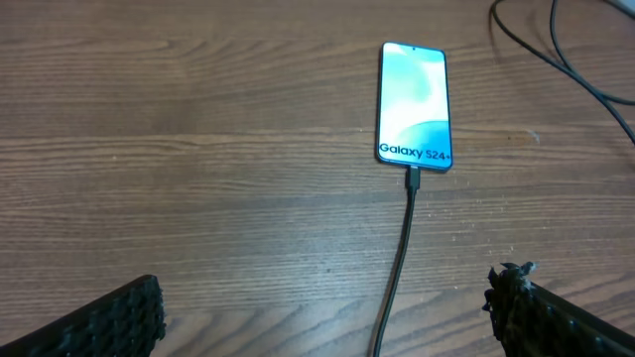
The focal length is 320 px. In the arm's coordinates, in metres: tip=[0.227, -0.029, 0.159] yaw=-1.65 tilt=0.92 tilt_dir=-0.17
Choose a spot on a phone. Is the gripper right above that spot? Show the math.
Phone: pixel (413, 120)
Going straight down, the gripper lands at: (291, 320)
Error right in the picture ≈ 0.116 m
Error up in the picture ≈ 0.188 m
Picture right, in the arm's axes = (cos(yaw), sin(yaw)) = (cos(-1.65), sin(-1.65)) = (-0.079, -0.997)
Picture up, in the arm's axes = (-sin(yaw), cos(yaw)) = (0.997, -0.079)
Move = error right × picture right + error up × picture up = 0.116 × (-0.079, -0.997) + 0.188 × (0.997, -0.079) = (0.178, -0.131) m
Target = tip + move = (0.227, -0.029) + (0.178, -0.131) = (0.405, -0.160) m
Distance to move = √(0.178² + (-0.131)²) = 0.221 m
Lined up (within 0.02 m)? 0.221 ≥ 0.02, so no
